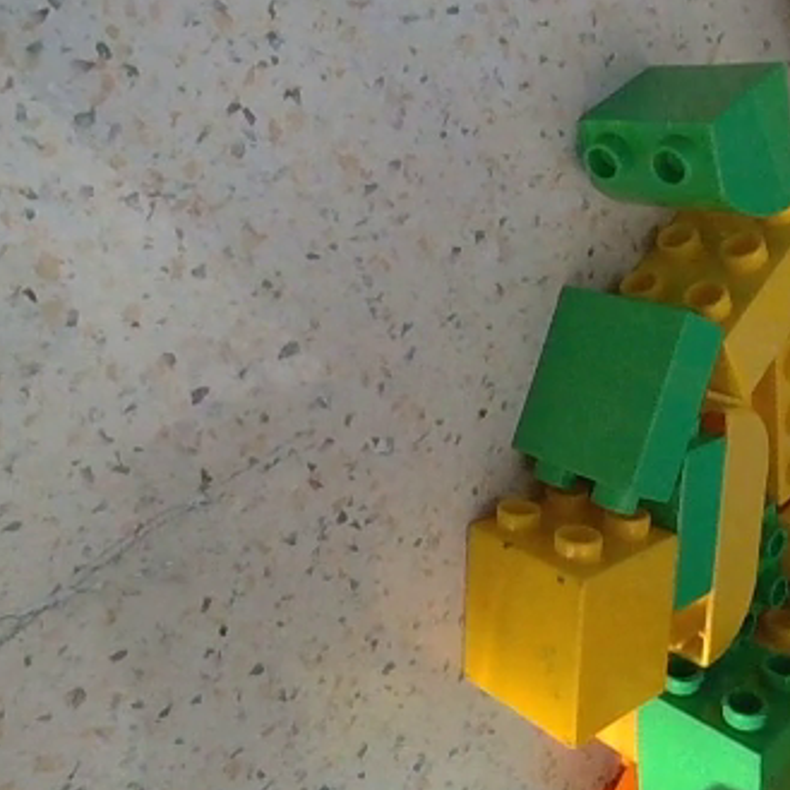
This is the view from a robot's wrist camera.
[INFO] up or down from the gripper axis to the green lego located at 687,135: up
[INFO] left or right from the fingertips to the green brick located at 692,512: right
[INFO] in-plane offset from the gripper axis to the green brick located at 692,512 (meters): right: 0.075; down: 0.054
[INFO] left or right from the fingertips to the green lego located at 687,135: right
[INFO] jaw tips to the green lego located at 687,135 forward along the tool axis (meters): 0.112
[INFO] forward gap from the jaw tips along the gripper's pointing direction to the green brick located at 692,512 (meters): 0.092
